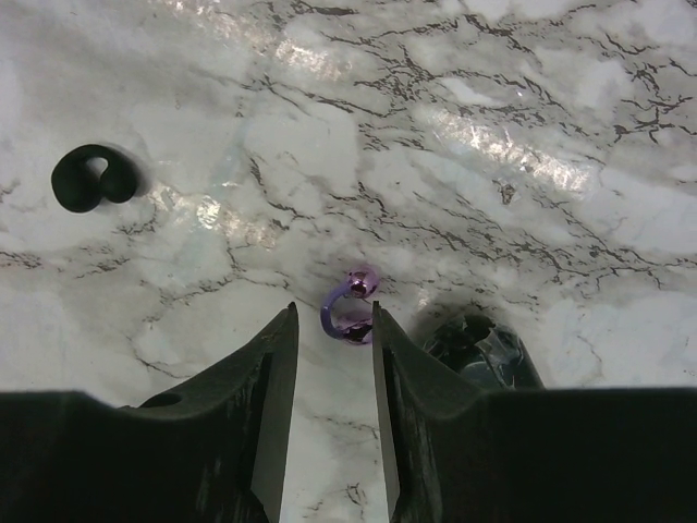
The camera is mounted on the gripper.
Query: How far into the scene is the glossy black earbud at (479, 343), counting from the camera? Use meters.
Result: 0.149 meters.
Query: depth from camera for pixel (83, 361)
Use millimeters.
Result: 181 millimeters.
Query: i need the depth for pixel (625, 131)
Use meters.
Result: 0.147 meters.
